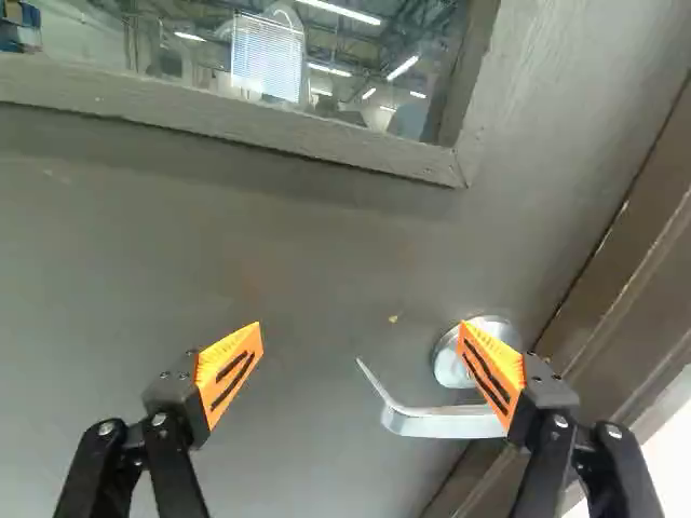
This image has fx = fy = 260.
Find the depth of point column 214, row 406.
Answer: 0.129 m
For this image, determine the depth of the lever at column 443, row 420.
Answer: 0.174 m
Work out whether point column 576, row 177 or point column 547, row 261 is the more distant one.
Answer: point column 547, row 261
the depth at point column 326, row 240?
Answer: 0.185 m
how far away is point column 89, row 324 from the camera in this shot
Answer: 0.187 m
